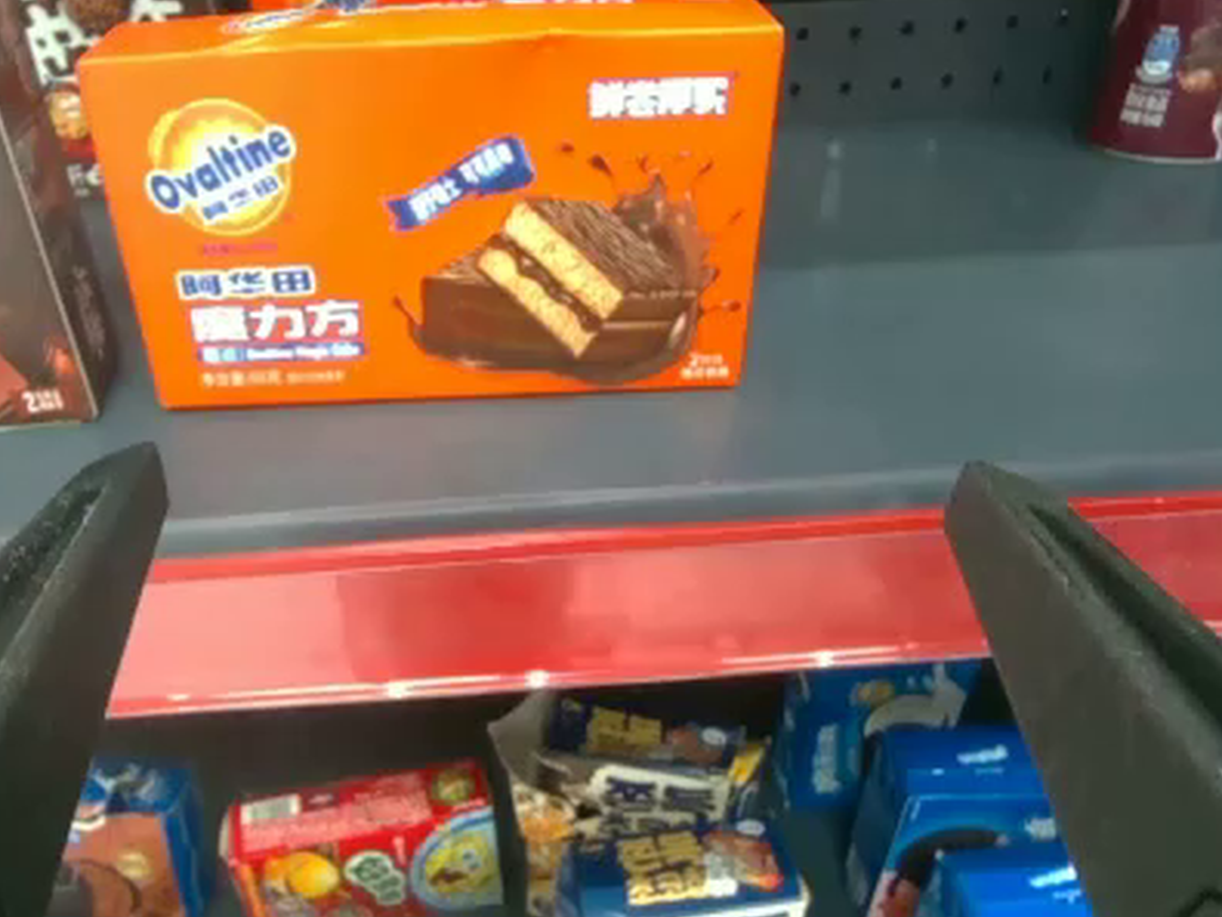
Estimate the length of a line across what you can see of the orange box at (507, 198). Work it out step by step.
Actual span: about 16.5 cm
Edges: (114, 213), (764, 189)
Span in pixels = sqrt((764 - 114)^2 + (213 - 189)^2) = 650 px
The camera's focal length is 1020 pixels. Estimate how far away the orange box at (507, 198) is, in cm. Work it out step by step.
Depth = focal length * actual span / span in pixels = 1020 * 16.5 / 650 = 25.9 cm
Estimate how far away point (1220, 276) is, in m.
0.350
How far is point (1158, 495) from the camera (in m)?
0.259
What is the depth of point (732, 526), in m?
0.244
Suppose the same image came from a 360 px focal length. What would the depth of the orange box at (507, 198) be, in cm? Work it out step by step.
Depth = focal length * actual span / span in pixels = 360 * 16.5 / 650 = 9.1 cm
